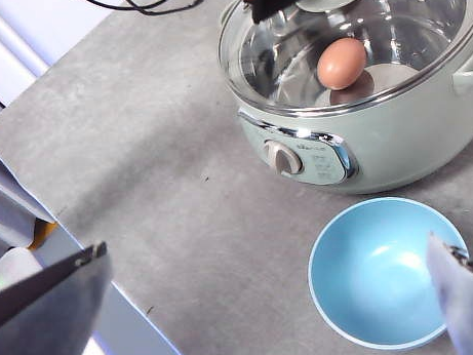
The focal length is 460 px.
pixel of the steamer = (399, 145)
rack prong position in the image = rack prong not visible
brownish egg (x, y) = (342, 63)
